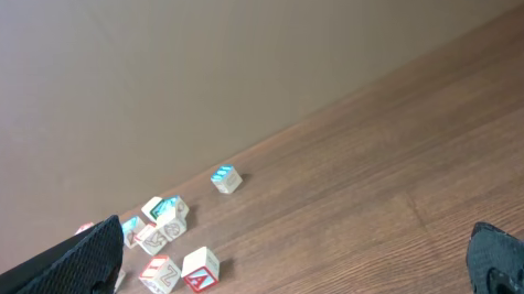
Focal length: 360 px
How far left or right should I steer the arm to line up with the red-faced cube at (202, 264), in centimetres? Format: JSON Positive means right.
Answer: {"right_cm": -10}
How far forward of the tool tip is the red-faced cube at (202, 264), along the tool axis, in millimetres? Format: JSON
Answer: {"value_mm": 202}
